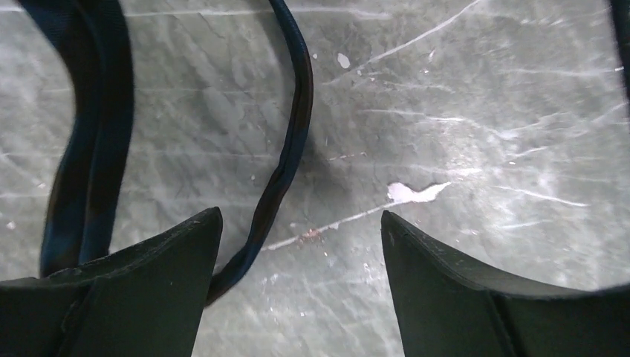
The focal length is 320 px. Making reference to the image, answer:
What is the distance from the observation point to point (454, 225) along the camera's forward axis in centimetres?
18.7

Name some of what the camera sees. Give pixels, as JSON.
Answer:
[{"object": "tie", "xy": [296, 111]}]

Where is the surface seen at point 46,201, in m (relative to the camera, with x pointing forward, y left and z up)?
(0.195, 0.165, -0.013)

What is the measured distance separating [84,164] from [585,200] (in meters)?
0.29

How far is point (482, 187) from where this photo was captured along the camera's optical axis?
0.18m

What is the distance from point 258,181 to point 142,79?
0.283ft

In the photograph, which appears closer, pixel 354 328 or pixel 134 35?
pixel 134 35

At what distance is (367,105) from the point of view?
0.18 meters

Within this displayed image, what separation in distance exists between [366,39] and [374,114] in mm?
40

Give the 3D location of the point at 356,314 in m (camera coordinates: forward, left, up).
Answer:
(0.201, -0.026, -0.085)

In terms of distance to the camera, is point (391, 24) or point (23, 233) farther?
point (23, 233)

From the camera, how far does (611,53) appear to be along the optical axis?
0.17m

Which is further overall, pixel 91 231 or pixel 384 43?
pixel 91 231

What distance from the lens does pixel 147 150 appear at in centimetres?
18.7

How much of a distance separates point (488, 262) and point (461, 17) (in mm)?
139

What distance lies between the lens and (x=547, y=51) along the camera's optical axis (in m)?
0.17

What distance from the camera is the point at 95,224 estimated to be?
0.645 ft

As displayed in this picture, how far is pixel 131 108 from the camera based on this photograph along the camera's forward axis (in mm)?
182
